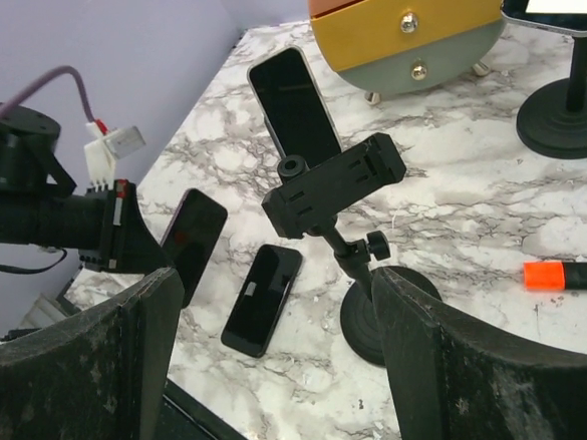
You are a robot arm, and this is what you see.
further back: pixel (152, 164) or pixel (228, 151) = pixel (152, 164)
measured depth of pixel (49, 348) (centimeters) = 7.3
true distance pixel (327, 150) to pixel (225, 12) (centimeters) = 63.5
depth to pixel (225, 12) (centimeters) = 93.7
